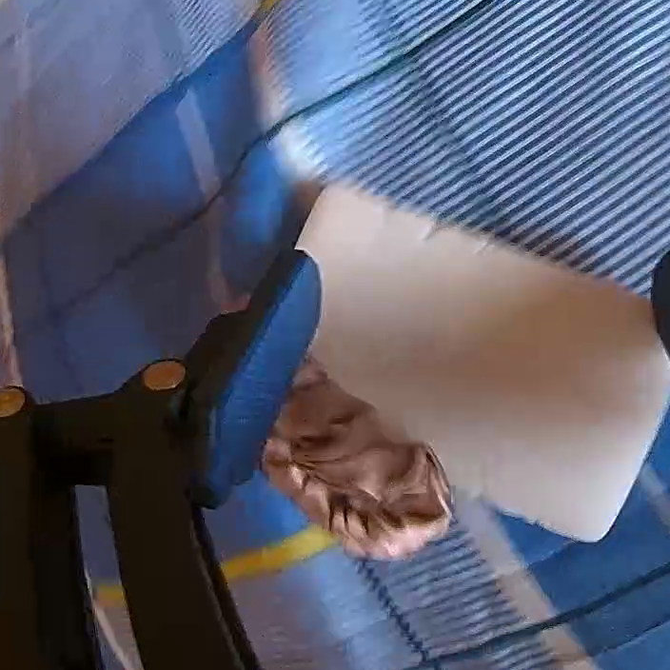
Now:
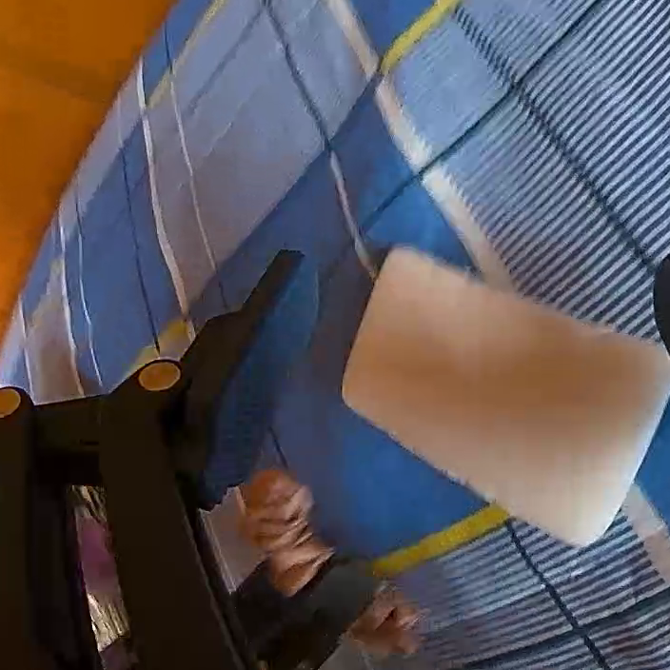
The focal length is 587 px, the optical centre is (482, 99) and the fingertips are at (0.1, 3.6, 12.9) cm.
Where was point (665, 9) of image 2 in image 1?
[586, 7]
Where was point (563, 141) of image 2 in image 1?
[453, 124]
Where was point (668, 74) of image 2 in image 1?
[579, 76]
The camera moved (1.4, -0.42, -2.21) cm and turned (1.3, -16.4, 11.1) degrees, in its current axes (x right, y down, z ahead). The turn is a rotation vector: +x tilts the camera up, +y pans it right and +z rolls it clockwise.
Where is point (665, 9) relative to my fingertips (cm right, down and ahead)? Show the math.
Match in image 1: (586, 7)
Lens distortion: small
Without the rotation = (586, 7) rotated by (-1.3, 16.4, -11.1) degrees = (751, -25)
Parallax in x = 751 - 665 = 86 px
Pixels from centre = 751 - 482 = 269 px
Depth = (focal length * move right - pixels from centre * move ahead) / parallax = (587 * 1.4 - 269 * (-2.21)) / 86 = (821.8 - (-594.49)) / 86 = 1416.29 / 86 = 16.5 cm
Right of the camera ~ 5.4 cm
Down from the camera ~ -2.6 cm
From the fingertips = (right, down, depth) - fingertips = (5.4, -2.6, 16.5) - (0.1, 3.6, 12.9) = (5.3, -6.2, 3.6) cm
Would the fingertips close on that exact spot? no
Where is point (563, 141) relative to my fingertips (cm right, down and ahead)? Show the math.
Match in image 1: (453, 124)
Lens distortion: small
Without the rotation = (453, 124) rotated by (-1.3, 16.4, -11.1) degrees = (630, 127)
Parallax in x = 630 - 563 = 67 px
Pixels from centre = 630 - 482 = 148 px
Depth = (focal length * move right - pixels from centre * move ahead) / parallax = (587 * 1.4 - 148 * (-2.21)) / 67 = (821.8 - (-327.08)) / 67 = 1148.88 / 67 = 17.1 cm
Right of the camera = (x - centre x) * depth / focal length = (563 - 482) * 17.1 / 587 = 2.4 cm
Down from the camera = (y - centre y) * depth / focal length = (141 - 99) * 17.1 / 587 = 1.2 cm
From the fingertips = (right, down, depth) - fingertips = (2.4, 1.2, 17.1) - (0.1, 3.6, 12.9) = (2.3, -2.4, 4.2) cm
Would the fingertips close on that exact spot? no
